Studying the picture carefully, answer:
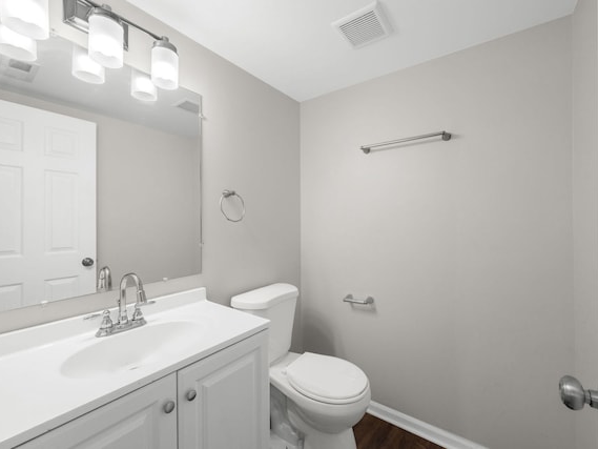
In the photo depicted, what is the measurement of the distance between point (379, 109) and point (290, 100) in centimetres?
74

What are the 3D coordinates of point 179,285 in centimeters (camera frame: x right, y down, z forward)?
(-63, 32, 146)

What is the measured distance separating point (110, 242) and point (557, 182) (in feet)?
6.96

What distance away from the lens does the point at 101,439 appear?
0.73 m

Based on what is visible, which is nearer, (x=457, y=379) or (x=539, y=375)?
(x=539, y=375)

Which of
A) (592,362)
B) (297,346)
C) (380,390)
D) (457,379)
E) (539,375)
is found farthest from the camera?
(297,346)

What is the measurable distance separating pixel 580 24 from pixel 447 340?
5.45ft

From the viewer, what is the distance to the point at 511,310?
54.2 inches

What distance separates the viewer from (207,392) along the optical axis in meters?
0.97

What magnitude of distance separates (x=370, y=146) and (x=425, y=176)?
413 mm

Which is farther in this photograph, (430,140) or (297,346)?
(297,346)

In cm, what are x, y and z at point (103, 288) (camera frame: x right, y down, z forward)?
(-83, 27, 120)

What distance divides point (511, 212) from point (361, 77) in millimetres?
1277

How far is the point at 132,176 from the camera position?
4.29ft

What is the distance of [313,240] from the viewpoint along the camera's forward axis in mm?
2172

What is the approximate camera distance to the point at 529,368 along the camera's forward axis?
133cm

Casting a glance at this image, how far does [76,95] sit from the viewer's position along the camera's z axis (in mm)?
1158

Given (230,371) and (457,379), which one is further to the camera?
(457,379)

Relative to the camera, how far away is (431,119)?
1.61m

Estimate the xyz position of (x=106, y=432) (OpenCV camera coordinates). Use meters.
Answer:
(-0.51, 0.55, 0.74)

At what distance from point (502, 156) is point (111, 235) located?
198 centimetres

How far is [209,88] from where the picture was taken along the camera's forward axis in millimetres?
1607

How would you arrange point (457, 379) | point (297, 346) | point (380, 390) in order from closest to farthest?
point (457, 379)
point (380, 390)
point (297, 346)
